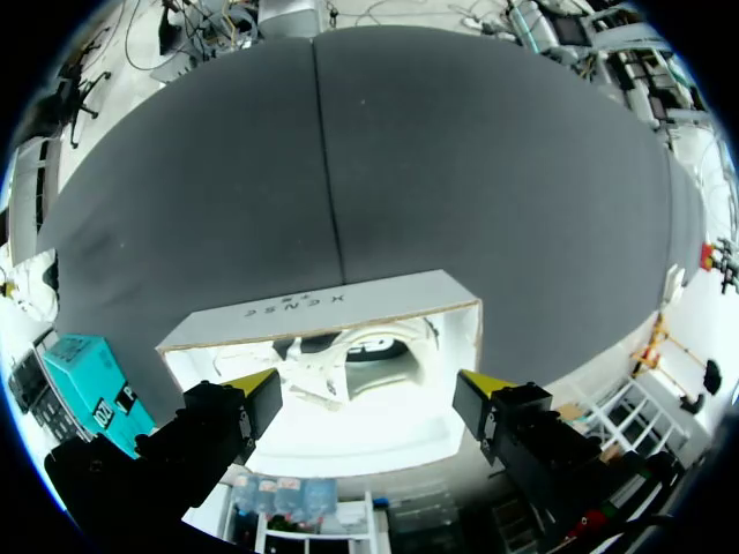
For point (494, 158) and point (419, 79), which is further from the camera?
point (494, 158)

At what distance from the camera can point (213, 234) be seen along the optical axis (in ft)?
0.876

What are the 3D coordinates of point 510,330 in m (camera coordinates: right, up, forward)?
(0.234, -0.079, 0.354)

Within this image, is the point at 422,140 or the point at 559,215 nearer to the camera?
the point at 422,140

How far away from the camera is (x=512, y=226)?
0.975ft

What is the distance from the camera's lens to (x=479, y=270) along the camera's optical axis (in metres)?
0.314

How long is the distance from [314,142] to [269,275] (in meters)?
0.173

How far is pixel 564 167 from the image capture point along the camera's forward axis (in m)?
0.271

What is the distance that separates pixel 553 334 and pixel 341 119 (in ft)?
1.665

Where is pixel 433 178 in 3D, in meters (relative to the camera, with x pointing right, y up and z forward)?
(0.077, 0.128, 0.270)

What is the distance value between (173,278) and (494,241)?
46.9 cm

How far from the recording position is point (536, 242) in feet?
1.010

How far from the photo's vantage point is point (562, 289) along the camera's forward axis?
34.1 centimetres

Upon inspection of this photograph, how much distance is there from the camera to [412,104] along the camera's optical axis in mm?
237

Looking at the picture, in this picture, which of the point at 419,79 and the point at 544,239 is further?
the point at 544,239

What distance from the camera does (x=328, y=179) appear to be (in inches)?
10.31

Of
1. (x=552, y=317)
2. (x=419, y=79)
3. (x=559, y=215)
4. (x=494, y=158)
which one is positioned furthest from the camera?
(x=552, y=317)

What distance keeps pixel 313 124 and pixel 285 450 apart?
1.734ft

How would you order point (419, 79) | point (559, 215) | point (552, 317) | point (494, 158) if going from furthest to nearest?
point (552, 317), point (559, 215), point (494, 158), point (419, 79)

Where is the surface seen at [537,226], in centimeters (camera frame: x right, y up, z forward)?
(25.3, 8.6, 30.0)

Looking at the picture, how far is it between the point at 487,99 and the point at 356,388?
1.321 feet

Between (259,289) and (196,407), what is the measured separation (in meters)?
0.257

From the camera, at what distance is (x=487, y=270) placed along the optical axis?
0.315 m
